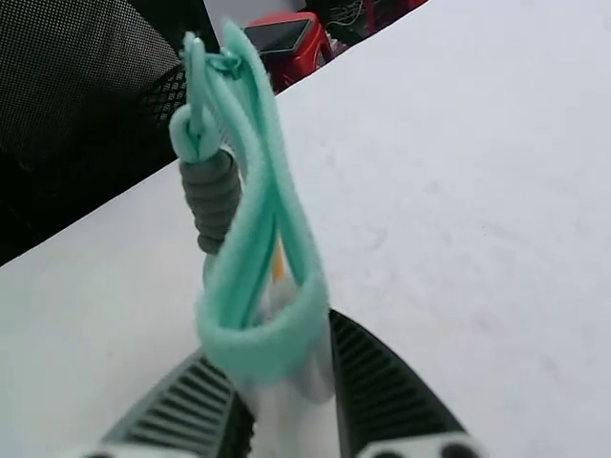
Operator: Depth reading at the surface at 460,34?
Robot: 36.2 cm
Operator: What's the range from the camera to the surface at 138,238?
Robot: 34.7 cm
Operator: How far away from the viewer does the surface at 578,419 sit?
Robot: 20.5 cm
Operator: Range to the surface at 511,30?
Robot: 34.9 cm
Operator: Compare the surface at 442,196 with the surface at 467,317: which one is closer to the camera?
Robot: The surface at 467,317
Operator: Let me know the depth of the surface at 354,259.
Robot: 28.4 cm
Operator: What is the direct line distance between the surface at 354,259 and the surface at 467,317?
Robot: 7.7 cm
